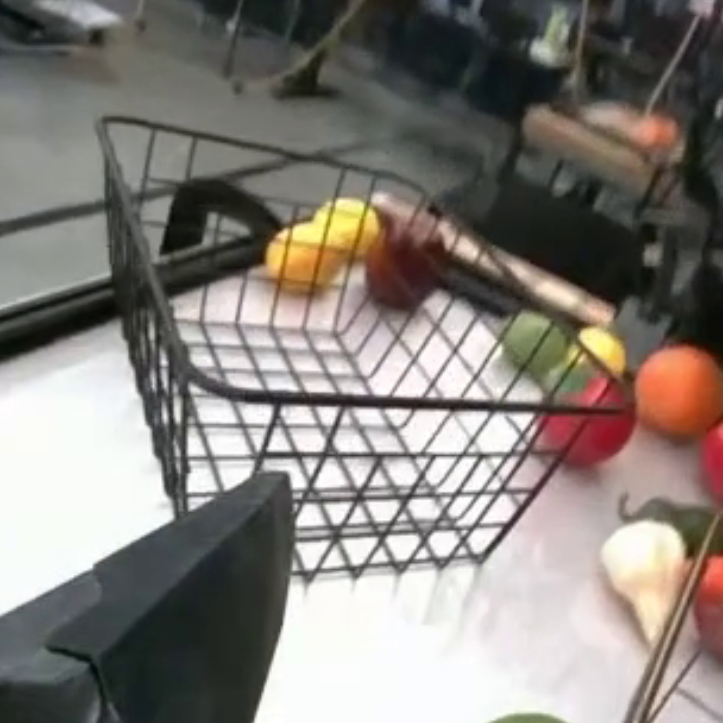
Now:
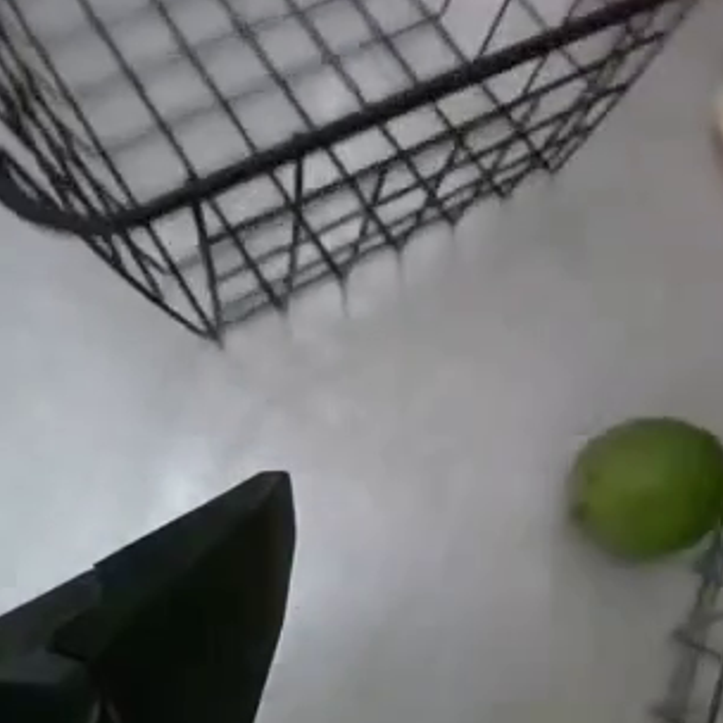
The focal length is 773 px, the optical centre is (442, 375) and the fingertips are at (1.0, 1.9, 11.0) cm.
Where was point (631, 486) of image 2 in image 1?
out of view
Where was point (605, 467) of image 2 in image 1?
out of view
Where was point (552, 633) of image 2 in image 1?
out of view
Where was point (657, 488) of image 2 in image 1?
out of view
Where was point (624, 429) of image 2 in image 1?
[510, 717]
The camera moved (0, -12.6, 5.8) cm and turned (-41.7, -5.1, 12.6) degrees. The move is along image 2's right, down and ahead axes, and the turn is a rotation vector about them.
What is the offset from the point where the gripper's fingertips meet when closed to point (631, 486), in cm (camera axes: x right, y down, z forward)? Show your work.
Same point in image 1: out of view, so can't triangulate
Depth ≈ 23.3 cm
Right of the camera = (x - centre x) · depth / focal length = (631 - 442) · 23.3 / 773 = 5.7 cm
Down from the camera = (y - centre y) · depth / focal length = (486 - 375) · 23.3 / 773 = 3.3 cm
Offset = (right, down, depth) - fingertips = (5.7, 3.3, 23.3) - (1.0, 1.9, 11.0) = (4.7, 1.4, 12.3) cm
If I closed now, would that point be between the fingertips? no
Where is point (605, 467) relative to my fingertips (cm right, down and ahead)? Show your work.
Same point in image 1: out of view, so can't triangulate
Depth ≈ 23.8 cm
Right of the camera = (x - centre x) · depth / focal length = (605 - 442) · 23.8 / 773 = 5.0 cm
Down from the camera = (y - centre y) · depth / focal length = (467 - 375) · 23.8 / 773 = 2.8 cm
Offset = (right, down, depth) - fingertips = (5.0, 2.8, 23.8) - (1.0, 1.9, 11.0) = (4.0, 0.9, 12.8) cm
If I closed now, would that point be between the fingertips? no
